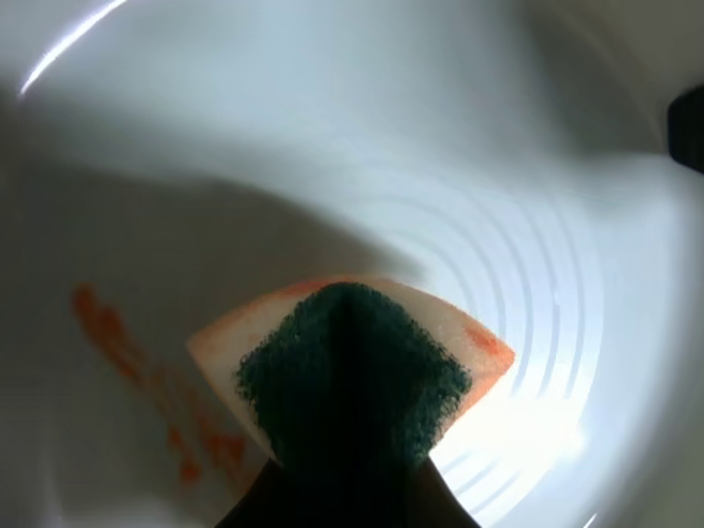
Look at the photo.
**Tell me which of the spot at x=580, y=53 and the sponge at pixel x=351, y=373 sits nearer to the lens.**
The sponge at pixel x=351, y=373.

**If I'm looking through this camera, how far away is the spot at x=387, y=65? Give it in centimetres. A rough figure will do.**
Roughly 10 cm.

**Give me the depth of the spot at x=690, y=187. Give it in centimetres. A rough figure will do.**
Roughly 11 cm.

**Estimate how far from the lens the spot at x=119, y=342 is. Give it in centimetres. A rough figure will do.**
Roughly 9 cm.

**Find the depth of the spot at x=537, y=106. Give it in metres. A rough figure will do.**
Roughly 0.11 m.

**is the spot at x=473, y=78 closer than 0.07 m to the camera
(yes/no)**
No.

